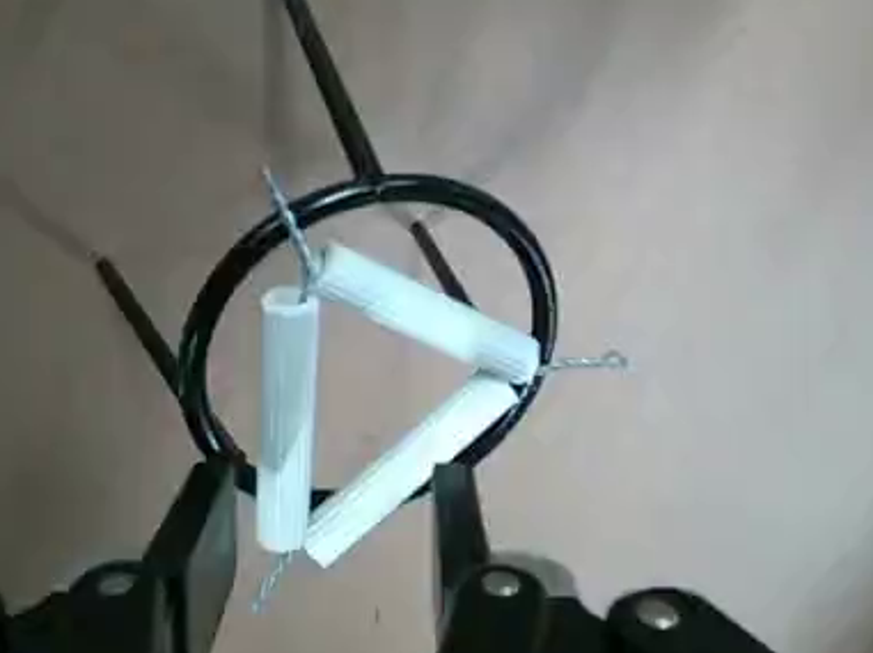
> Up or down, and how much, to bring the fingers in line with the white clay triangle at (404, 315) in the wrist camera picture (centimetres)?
Up by 3.5cm
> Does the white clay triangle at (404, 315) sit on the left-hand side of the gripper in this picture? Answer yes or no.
No
